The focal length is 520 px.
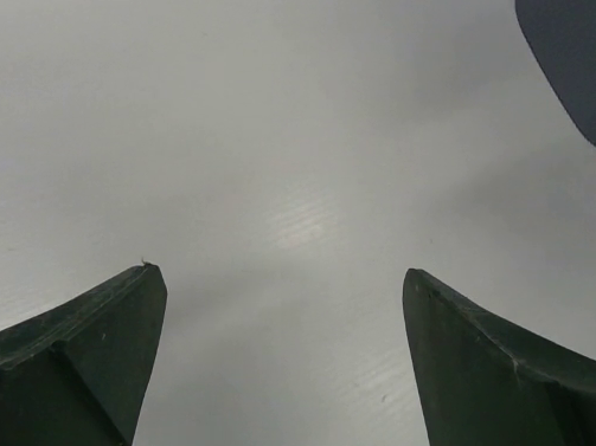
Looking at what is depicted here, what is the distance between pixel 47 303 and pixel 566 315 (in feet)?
1.25

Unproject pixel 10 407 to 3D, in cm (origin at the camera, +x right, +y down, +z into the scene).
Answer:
(-4.1, 2.6, 7.2)

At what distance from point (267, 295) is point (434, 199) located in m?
0.15

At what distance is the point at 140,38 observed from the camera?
312 millimetres

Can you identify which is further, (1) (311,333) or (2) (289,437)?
(1) (311,333)

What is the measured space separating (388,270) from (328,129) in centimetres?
10.5

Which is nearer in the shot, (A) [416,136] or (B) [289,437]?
(B) [289,437]

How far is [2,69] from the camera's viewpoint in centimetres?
27.2

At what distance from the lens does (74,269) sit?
0.864 ft

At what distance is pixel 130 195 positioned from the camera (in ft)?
0.94

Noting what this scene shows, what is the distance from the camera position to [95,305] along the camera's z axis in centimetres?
10.7

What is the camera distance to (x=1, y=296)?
0.808 feet

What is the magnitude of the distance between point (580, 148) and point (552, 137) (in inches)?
1.43

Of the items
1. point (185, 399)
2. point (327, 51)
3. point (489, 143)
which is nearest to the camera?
point (185, 399)

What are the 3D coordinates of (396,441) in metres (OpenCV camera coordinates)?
(0.061, 0.137, 0.321)

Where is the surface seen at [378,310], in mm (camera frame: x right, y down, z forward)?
(53, 58, 339)

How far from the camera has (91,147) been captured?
0.28 metres

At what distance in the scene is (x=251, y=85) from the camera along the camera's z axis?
338mm

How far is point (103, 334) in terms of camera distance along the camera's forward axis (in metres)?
0.11

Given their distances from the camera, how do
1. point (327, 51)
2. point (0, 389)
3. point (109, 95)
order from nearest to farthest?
point (0, 389)
point (109, 95)
point (327, 51)

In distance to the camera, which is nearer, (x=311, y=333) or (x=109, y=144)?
(x=109, y=144)

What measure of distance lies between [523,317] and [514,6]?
301 mm

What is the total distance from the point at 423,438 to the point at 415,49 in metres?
0.29
